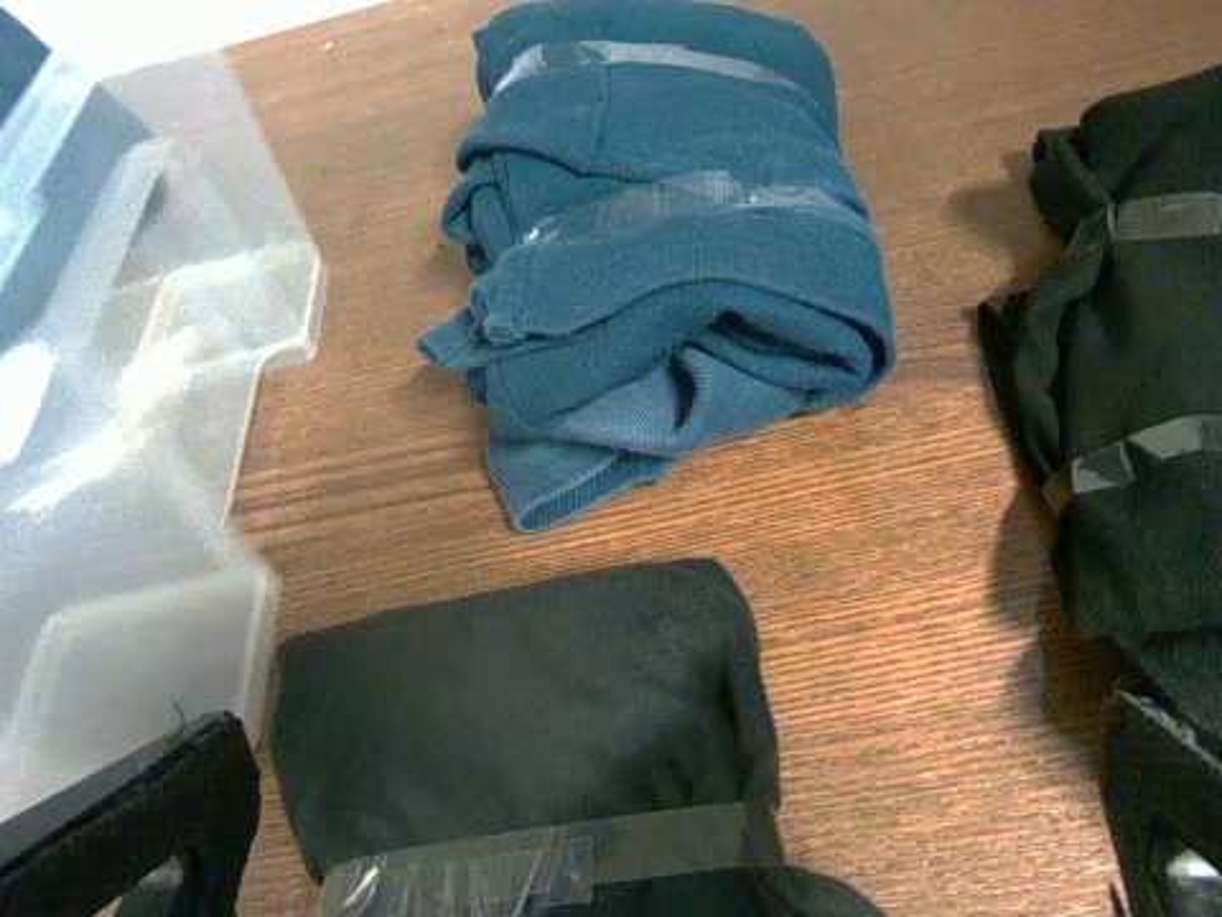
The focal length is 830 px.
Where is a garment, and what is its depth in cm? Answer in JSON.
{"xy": [665, 327], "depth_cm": 22.3}
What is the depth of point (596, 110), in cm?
26.7
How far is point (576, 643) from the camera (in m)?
0.192
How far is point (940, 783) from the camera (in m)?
0.190
